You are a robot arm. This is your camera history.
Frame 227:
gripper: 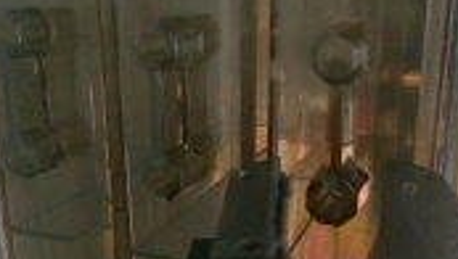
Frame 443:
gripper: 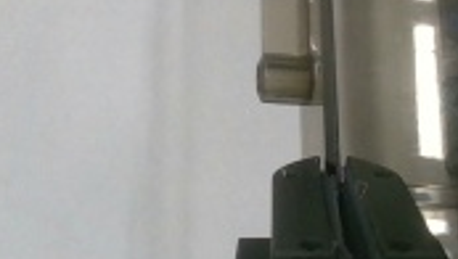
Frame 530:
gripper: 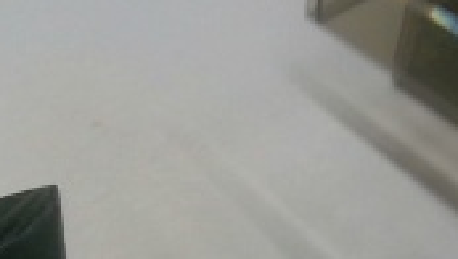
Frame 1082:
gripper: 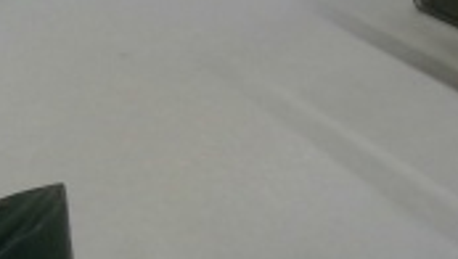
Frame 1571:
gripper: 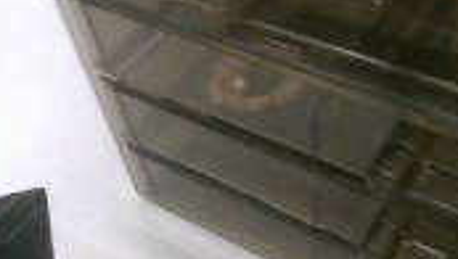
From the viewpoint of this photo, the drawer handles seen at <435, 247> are 144 mm away.
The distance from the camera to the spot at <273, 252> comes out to 205 mm.
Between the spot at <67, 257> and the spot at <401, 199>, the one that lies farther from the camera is the spot at <67, 257>.
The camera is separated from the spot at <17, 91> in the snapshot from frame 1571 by 293 mm.
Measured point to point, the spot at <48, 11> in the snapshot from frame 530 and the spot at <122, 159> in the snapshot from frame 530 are 130 mm apart.
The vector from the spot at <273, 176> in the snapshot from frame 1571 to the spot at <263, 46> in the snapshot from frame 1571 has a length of 49 mm.
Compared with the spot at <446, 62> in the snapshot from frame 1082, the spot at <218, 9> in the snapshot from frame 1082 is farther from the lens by 47 mm.
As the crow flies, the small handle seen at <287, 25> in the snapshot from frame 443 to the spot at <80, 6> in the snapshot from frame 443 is 132 mm.
